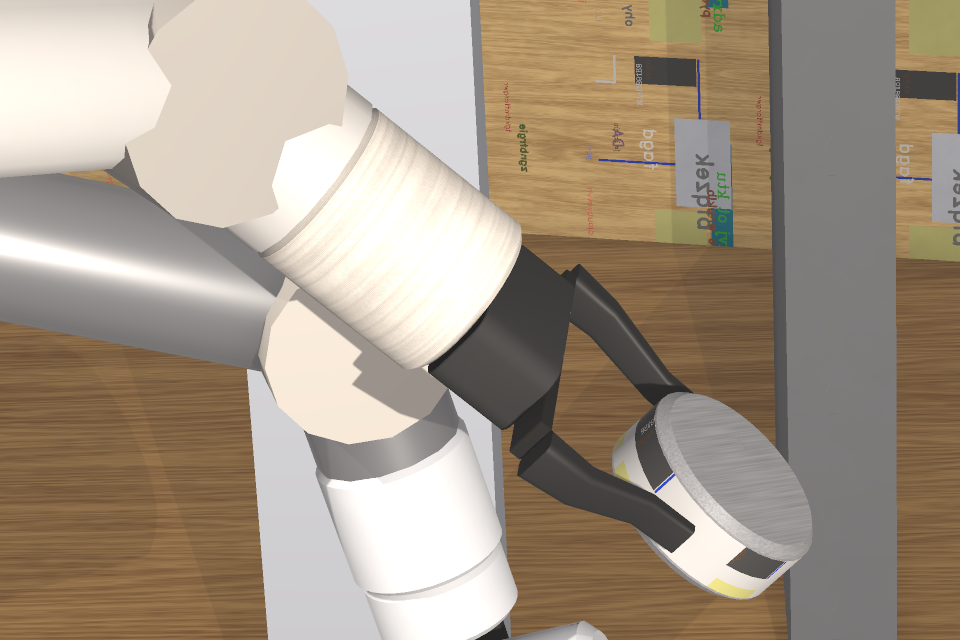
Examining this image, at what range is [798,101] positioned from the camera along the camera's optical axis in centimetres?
329.9

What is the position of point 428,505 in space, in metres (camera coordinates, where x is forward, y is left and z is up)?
(1.785, 0.023, -0.084)

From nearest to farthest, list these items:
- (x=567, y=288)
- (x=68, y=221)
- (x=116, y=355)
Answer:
(x=567, y=288)
(x=68, y=221)
(x=116, y=355)

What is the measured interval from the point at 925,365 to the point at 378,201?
2.70 meters

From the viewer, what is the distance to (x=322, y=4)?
3.10 metres

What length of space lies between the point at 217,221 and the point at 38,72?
121 millimetres

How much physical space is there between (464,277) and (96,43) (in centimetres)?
18.3

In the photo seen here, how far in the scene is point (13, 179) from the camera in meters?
1.70

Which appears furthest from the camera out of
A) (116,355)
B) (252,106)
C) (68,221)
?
(116,355)

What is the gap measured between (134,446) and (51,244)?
2388 millimetres

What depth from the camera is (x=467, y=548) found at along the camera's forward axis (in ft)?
5.90

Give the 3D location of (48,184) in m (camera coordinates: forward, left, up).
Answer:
(1.707, 0.187, 0.059)

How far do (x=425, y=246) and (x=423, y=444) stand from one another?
281mm

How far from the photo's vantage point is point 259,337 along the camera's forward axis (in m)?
1.74

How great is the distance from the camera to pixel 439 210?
4.976 ft

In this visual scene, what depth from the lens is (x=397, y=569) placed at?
1796 millimetres

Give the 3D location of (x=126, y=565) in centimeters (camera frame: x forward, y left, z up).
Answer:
(383.2, 34.5, -23.9)

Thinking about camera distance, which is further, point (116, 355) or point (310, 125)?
point (116, 355)

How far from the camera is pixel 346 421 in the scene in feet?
5.75

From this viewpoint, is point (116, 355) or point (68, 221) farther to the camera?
point (116, 355)

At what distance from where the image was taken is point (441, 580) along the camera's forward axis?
179.7 cm

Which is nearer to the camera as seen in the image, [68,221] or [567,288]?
[567,288]

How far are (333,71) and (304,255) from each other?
0.239 feet
